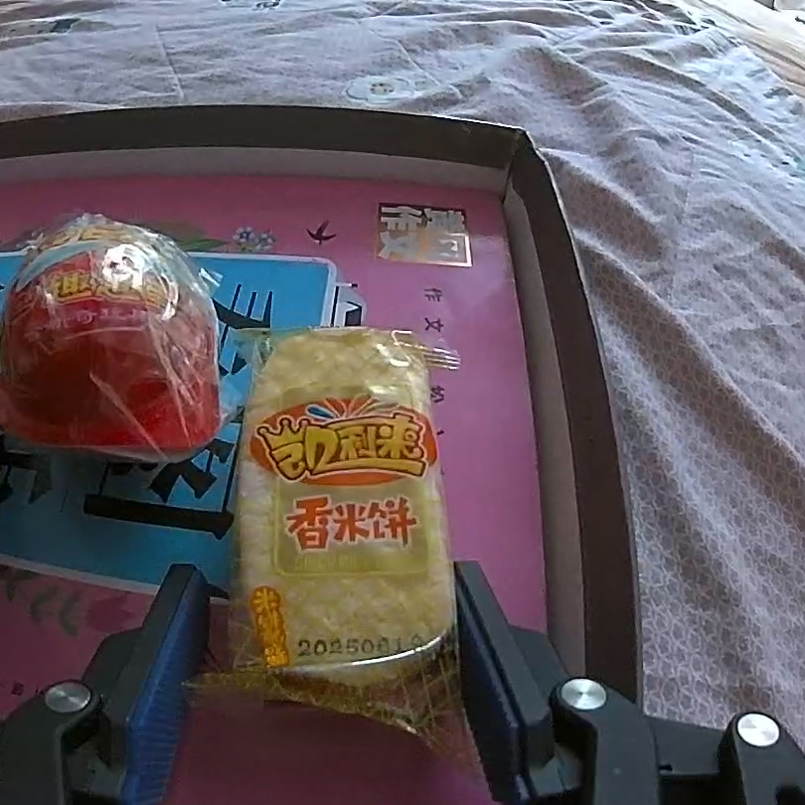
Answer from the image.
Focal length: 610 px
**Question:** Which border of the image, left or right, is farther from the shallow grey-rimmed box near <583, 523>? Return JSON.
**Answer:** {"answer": "left"}

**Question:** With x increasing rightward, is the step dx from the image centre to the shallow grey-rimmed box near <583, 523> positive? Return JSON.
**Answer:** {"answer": "yes"}

